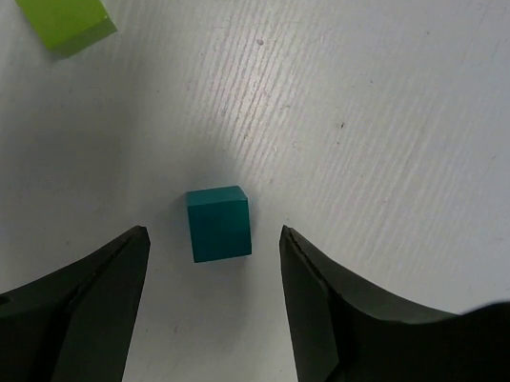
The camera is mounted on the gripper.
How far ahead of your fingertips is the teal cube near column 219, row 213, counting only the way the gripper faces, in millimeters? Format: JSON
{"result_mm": 8}
